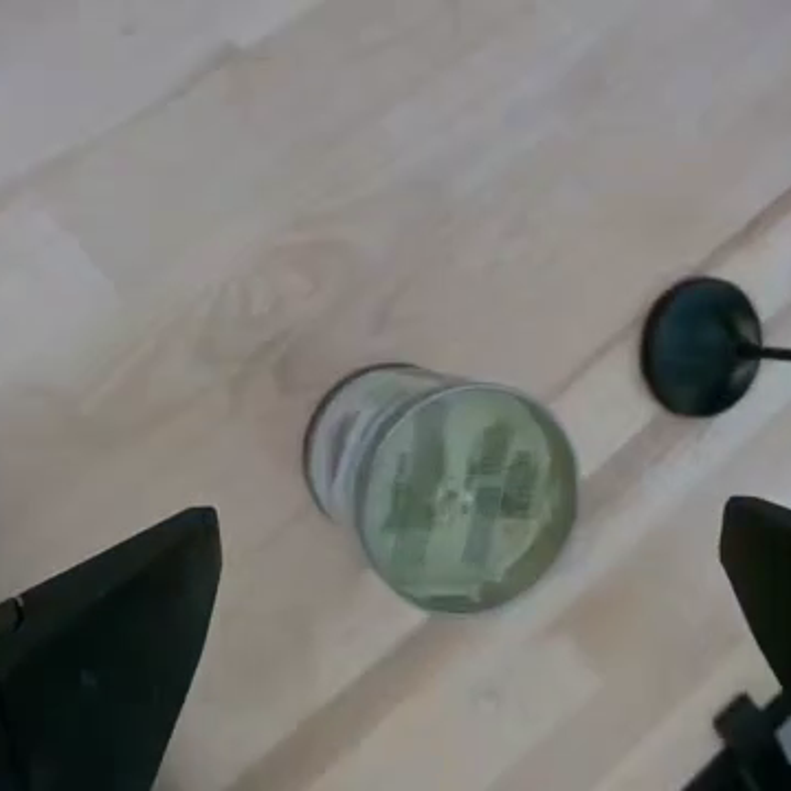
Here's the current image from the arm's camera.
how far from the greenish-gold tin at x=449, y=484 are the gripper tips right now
About 10.7 cm from the greenish-gold tin at x=449, y=484.
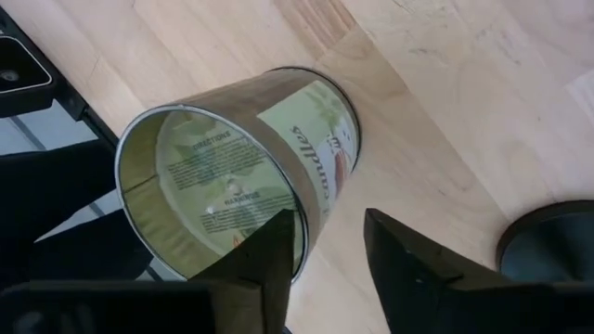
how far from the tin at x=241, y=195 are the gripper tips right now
About 3.7 cm from the tin at x=241, y=195.
